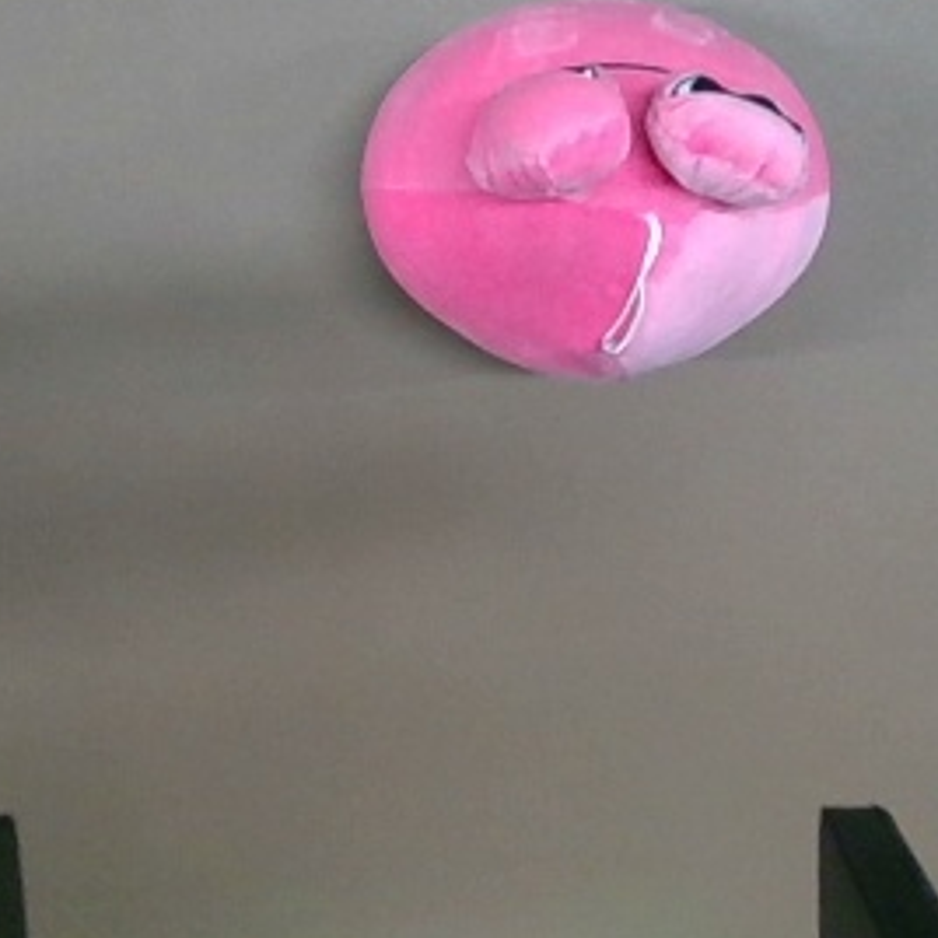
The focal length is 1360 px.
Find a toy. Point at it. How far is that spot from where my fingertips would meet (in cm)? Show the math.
Where the fingertips would meet: pixel (422, 838), depth ≈ 16.4 cm
Toy: pixel (593, 173), depth ≈ 44.0 cm
Ahead = object depth - fingertip depth = 44.0 - 16.4 = 27.6 cm
Right of the fingertips ≈ 3.7 cm
Down from the fingertips ≈ -11.5 cm
Straight-line distance = √(ahead² + right² + down²) = √(27.6² + 3.7² + (-11.5)²) = 30.1 cm
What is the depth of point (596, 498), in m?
0.659
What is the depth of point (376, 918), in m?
0.712
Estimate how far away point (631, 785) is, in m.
0.692
